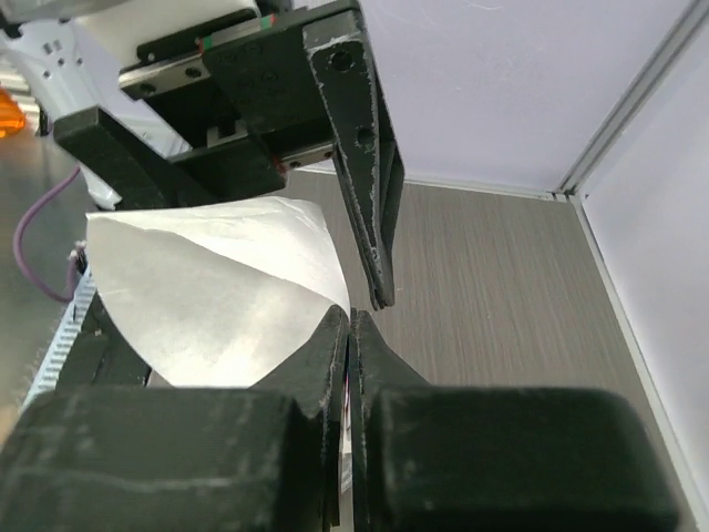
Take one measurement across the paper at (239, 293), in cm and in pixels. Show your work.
Real size ≈ 8.9 cm
Opposite edges: (106, 306), (345, 283)
Size in pixels = √((345 − 106)² + (306 − 283)²) = 240 px
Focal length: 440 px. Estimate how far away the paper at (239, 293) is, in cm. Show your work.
Depth = focal length × real size ÷ size in pixels = 440 × 8.9 ÷ 240 = 16.3 cm
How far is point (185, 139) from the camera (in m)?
0.21
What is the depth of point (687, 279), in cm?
62.3
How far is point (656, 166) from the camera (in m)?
0.70
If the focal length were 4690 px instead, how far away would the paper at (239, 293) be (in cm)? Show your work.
Depth = focal length × real size ÷ size in pixels = 4690 × 8.9 ÷ 240 = 173.9 cm
